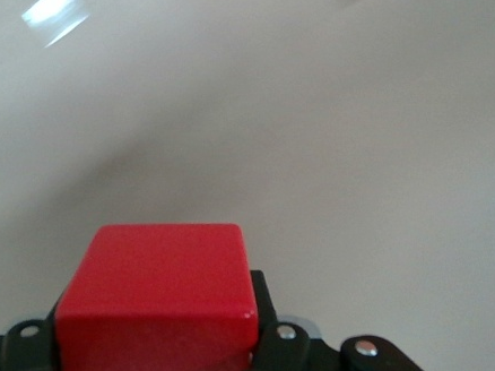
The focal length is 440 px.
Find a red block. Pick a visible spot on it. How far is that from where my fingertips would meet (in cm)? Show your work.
Where the fingertips would meet: pixel (169, 291), depth ≈ 16.4 cm
Red block: pixel (156, 316), depth ≈ 10.0 cm
Ahead = object depth − fingertip depth = 10.0 − 16.4 = -6.4 cm
Right of the fingertips ≈ 0.1 cm
Down from the fingertips ≈ -1.9 cm
Total distance = √(ahead² + right² + down²) = √((-6.4)² + 0.1² + (-1.9)²) = 6.7 cm
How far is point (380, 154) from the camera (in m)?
0.405
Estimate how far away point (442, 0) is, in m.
0.397
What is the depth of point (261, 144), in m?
0.374
